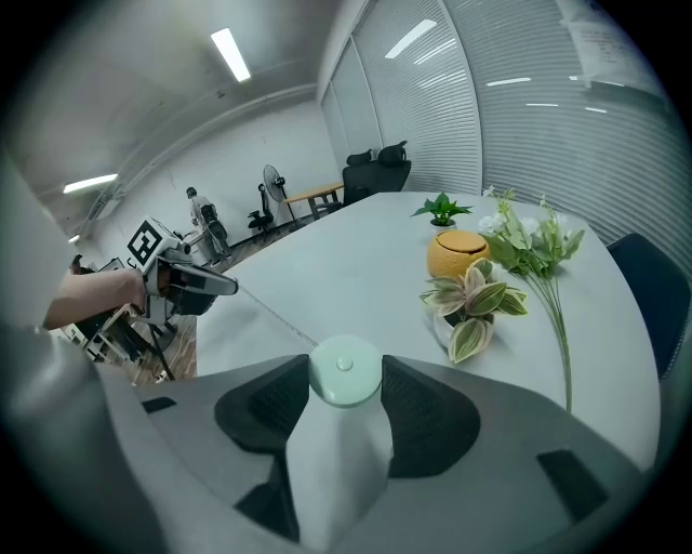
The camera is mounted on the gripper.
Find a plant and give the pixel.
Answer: (474, 303)
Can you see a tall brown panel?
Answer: no
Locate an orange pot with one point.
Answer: (457, 252)
